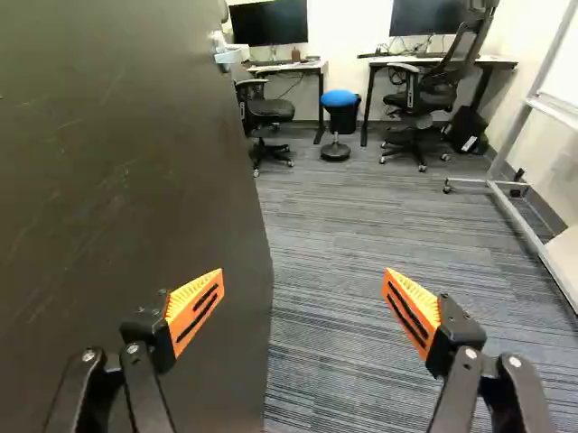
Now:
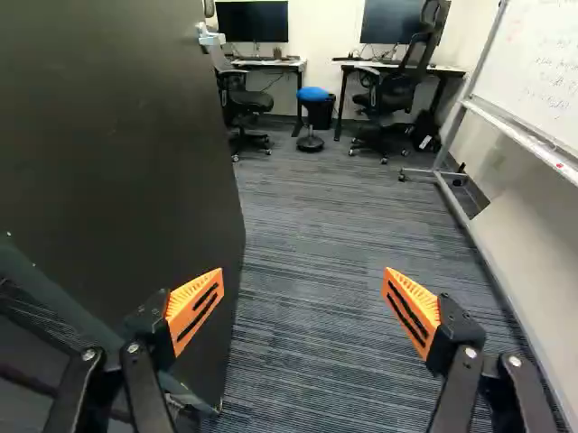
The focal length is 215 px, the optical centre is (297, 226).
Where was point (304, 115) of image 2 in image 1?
[326, 118]
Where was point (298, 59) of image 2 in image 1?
[318, 59]
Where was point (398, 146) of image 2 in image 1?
[436, 149]
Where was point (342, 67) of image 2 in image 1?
[370, 64]
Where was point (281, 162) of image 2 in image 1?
[304, 175]
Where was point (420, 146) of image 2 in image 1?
[462, 148]
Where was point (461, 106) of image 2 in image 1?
[526, 106]
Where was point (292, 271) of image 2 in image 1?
[329, 318]
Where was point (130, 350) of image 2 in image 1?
on the gripper
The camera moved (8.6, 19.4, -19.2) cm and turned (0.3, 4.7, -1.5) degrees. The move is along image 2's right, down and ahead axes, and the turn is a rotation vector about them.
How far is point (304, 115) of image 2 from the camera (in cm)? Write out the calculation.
In image 1: (326, 118)
Lens distortion: small
With the camera's turn undone = (326, 118) rotated by (-0.3, -4.7, 1.5) degrees = (311, 121)
Parallax in x = 311 - 304 = 7 px, too small to triangulate
Estimated depth ≈ 312.2 cm
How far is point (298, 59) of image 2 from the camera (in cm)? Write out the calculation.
In image 1: (318, 59)
Lens distortion: small
With the camera's turn undone = (318, 59) rotated by (-0.3, -4.7, 1.5) degrees = (305, 62)
Parallax in x = 305 - 298 = 7 px, too small to triangulate
Estimated depth ≈ 261.9 cm
